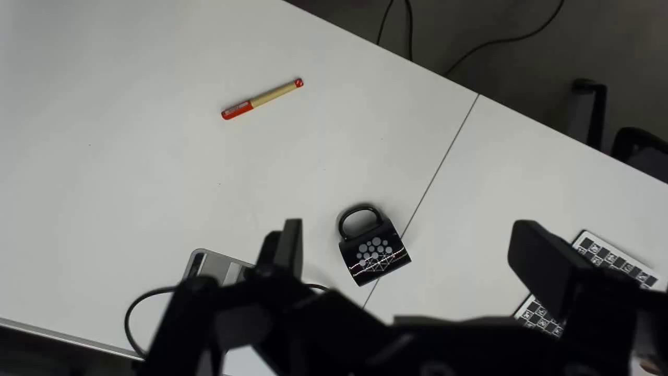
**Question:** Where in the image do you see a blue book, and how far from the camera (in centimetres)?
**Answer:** I can't tell, because I don't see any blue book.

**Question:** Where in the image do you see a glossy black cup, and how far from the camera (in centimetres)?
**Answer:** (x=375, y=253), 60.2 cm

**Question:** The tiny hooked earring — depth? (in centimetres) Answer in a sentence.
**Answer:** There isn't a tiny hooked earring in this view.

